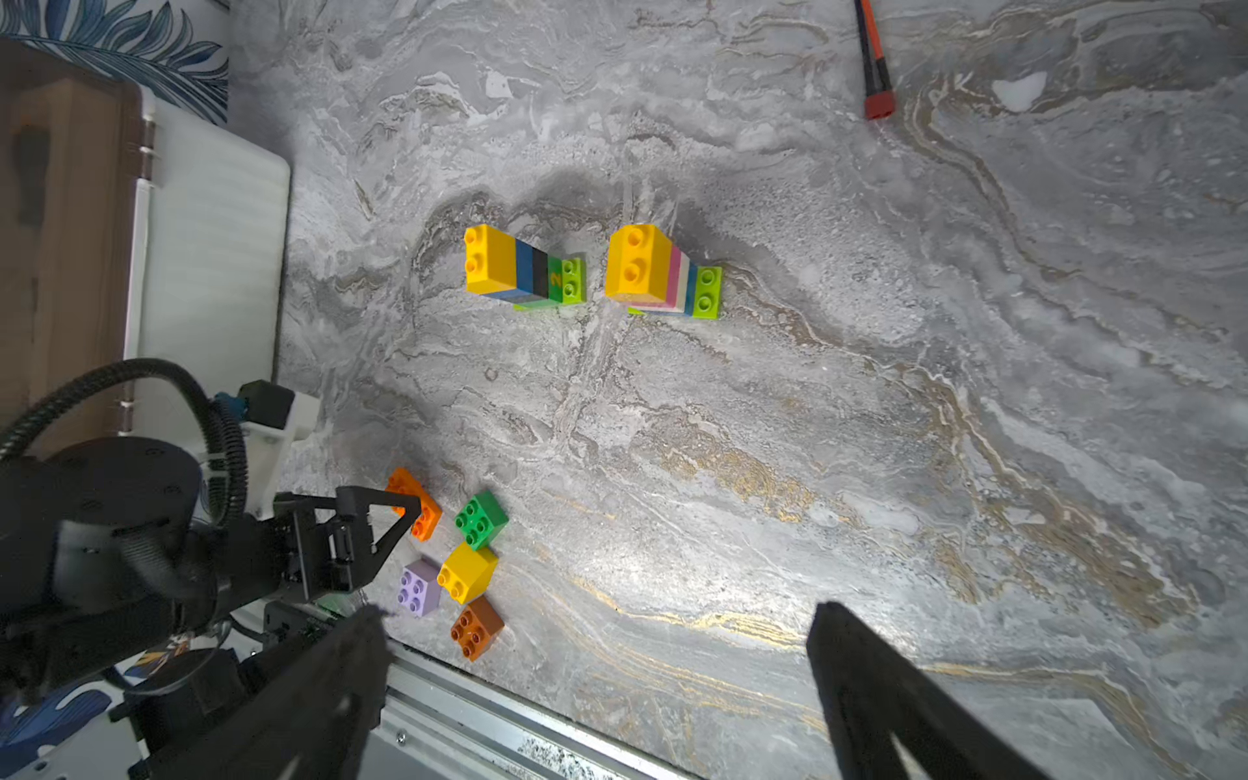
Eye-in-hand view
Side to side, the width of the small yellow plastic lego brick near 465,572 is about 3.9cm.
